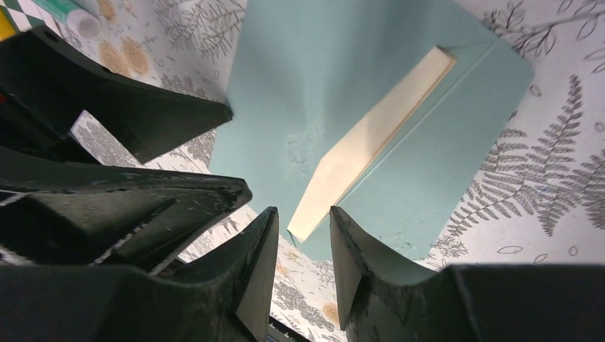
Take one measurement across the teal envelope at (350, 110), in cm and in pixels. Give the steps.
Physical size ≈ 15.1 cm
Edge pixels: (239, 43), (469, 182)
Apparent size = √((469 - 239)² + (182 - 43)²) = 269 px
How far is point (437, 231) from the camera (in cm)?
18.5
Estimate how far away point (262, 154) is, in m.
0.232
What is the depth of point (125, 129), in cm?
20.8
